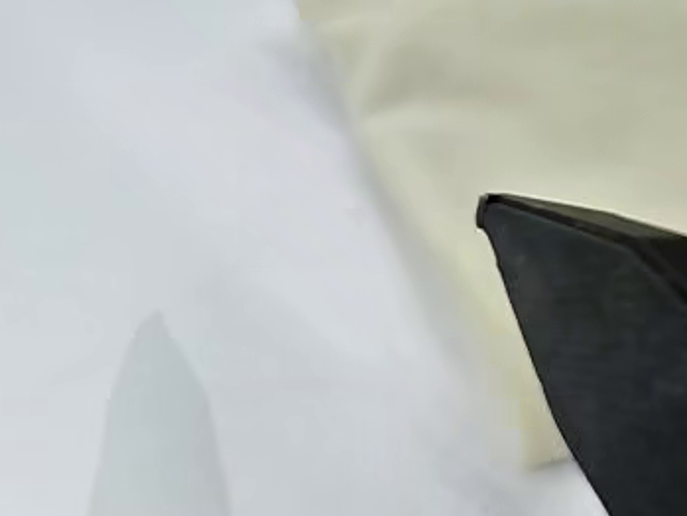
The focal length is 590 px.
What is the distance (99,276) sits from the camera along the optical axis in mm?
160

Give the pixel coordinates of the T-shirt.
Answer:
(593, 40)

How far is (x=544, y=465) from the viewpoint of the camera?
126 millimetres

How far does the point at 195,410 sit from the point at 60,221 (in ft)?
0.262

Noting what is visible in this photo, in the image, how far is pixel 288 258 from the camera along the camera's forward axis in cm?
15.7

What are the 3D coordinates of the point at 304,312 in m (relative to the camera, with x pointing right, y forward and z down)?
(-0.010, 0.148, 0.013)

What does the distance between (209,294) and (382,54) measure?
0.093 m

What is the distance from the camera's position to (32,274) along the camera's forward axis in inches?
6.44

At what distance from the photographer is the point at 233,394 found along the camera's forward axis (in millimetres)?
138

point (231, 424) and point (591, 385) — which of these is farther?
point (231, 424)

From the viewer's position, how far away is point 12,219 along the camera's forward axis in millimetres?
176

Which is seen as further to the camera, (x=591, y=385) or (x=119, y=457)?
(x=119, y=457)

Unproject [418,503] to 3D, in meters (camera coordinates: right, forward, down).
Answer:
(0.013, 0.123, 0.046)

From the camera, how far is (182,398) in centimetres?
13.8

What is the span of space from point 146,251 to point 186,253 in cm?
1.2

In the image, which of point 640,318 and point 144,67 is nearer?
point 640,318

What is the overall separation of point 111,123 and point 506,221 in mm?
149

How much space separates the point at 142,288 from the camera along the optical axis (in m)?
0.157
